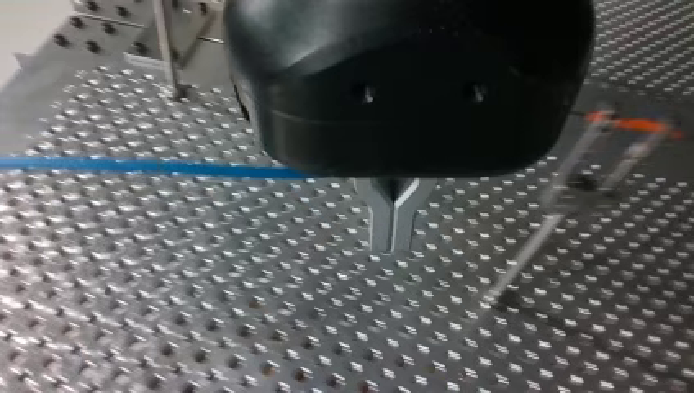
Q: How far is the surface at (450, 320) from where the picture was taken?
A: The camera is separated from the surface at (450, 320) by 33.0 centimetres.
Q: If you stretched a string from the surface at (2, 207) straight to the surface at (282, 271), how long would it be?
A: The direct distance between the surface at (2, 207) and the surface at (282, 271) works out to 19.5 centimetres.
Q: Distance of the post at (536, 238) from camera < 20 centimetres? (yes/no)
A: no
